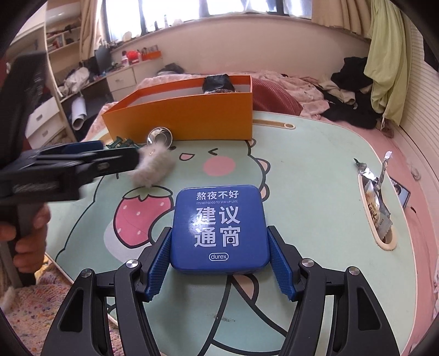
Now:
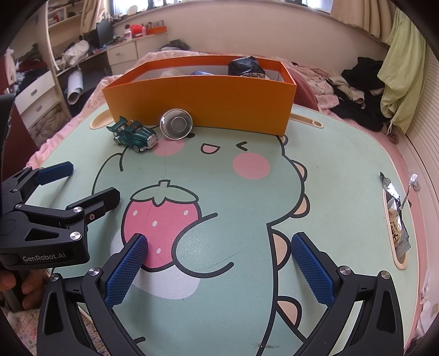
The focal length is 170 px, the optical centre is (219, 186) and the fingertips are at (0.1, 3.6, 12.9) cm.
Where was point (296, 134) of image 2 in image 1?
[264, 137]
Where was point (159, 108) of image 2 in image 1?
[147, 127]
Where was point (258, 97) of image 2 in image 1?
[222, 109]
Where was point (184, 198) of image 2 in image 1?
[162, 194]
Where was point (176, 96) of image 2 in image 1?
[159, 116]
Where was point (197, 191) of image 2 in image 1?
[172, 188]
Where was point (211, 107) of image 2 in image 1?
[186, 123]
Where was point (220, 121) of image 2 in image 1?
[196, 134]
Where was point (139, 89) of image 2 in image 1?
[131, 113]
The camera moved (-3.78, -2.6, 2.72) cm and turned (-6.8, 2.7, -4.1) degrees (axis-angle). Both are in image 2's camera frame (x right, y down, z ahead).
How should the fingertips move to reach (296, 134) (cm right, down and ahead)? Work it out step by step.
Match in image 1: (264, 137)
Lens distortion: too large to triangulate
Depth ~ 19.2 cm
Right of the camera ~ 9.7 cm
Down from the camera ~ -6.5 cm
Offset = (right, down, depth) - fingertips = (9.7, -6.5, 19.2) - (0.1, 3.6, 12.9) = (9.6, -10.1, 6.3) cm
Between the fingers? no
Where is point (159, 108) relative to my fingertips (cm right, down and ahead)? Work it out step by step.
Match in image 1: (147, 127)
Lens distortion: too large to triangulate
Depth ~ 17.9 cm
Right of the camera ~ -7.3 cm
Down from the camera ~ -9.4 cm
Offset = (right, down, depth) - fingertips = (-7.3, -9.4, 17.9) - (0.1, 3.6, 12.9) = (-7.4, -13.0, 5.0) cm
Between the fingers? no
